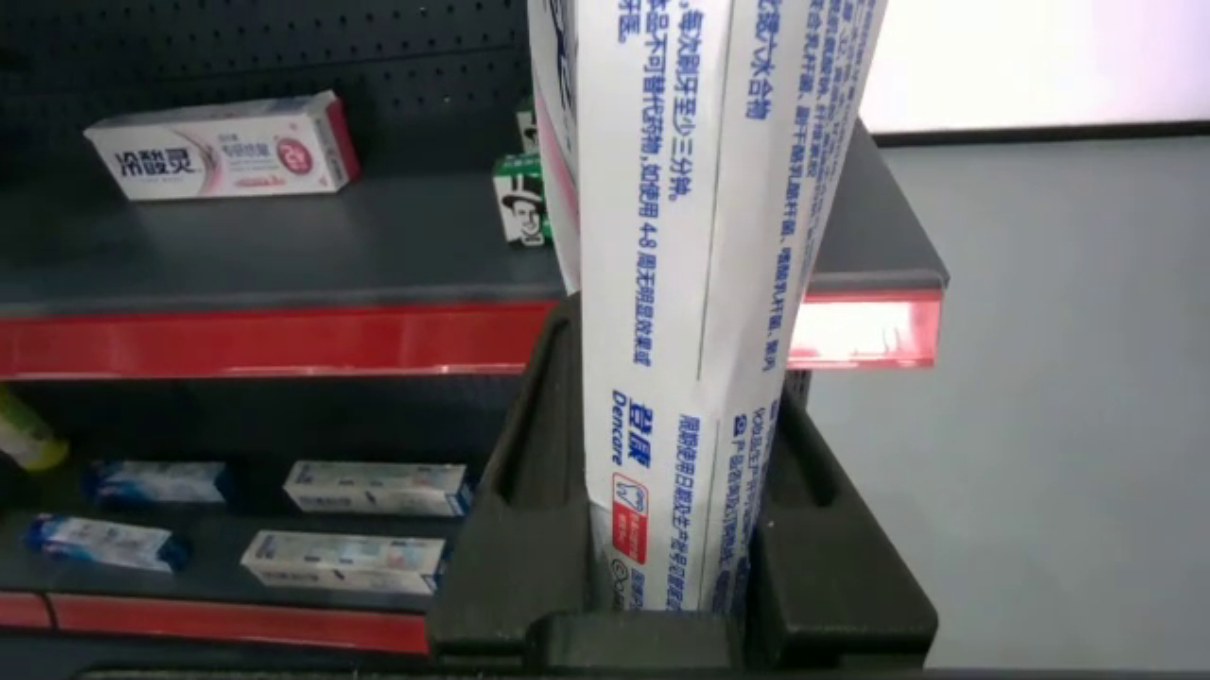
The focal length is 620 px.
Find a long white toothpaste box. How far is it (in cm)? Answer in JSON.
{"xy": [292, 558], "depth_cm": 66.7}
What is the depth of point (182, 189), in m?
0.507
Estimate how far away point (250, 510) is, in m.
0.775
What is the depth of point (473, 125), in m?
0.560
